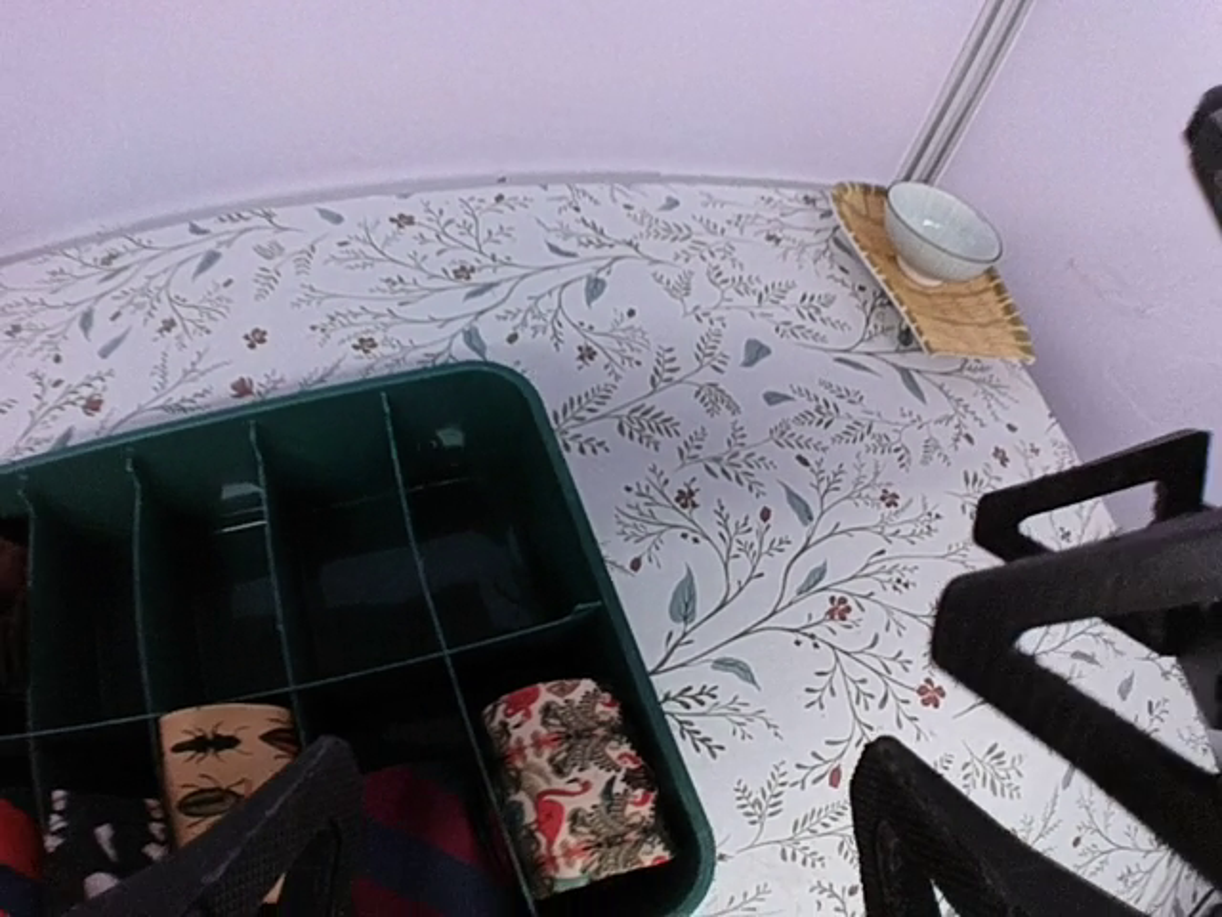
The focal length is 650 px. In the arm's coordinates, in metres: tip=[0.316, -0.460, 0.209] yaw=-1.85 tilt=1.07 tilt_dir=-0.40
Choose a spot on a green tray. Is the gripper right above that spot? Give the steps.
Green tray: at (367, 554)
Spot straight below the gripper: (531, 812)
Error right in the picture ≈ -0.079 m
Error up in the picture ≈ 0.121 m
Picture right, in the arm's axes = (cos(yaw), sin(yaw)) = (cos(-1.85), sin(-1.85)) = (-0.276, -0.961)
Picture up, in the arm's axes = (-sin(yaw), cos(yaw)) = (0.961, -0.276)
Move = error right × picture right + error up × picture up = -0.079 × (-0.276, -0.961) + 0.121 × (0.961, -0.276) = (0.138, 0.043) m
New position = tip + move = (0.316, -0.460) + (0.138, 0.043) = (0.454, -0.417) m
Distance to move = √(0.138² + 0.043²) = 0.145 m
Lined up (within 0.02 m)? 0.145 ≥ 0.02, so no
